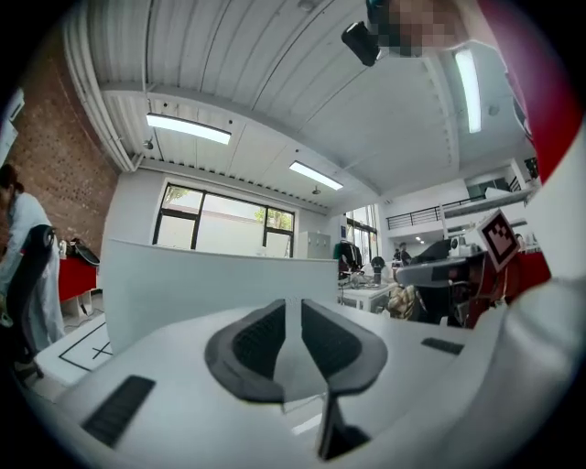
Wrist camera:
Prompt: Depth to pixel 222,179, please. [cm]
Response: 279.1 centimeters.

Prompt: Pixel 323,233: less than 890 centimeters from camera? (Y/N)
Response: Y.

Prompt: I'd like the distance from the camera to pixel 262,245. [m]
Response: 3.463 meters.

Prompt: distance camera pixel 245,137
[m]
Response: 1.855 meters.

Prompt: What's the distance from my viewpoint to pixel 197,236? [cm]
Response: 263.1 centimeters.

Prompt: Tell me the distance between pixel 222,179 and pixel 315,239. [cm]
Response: 270.3 centimeters.

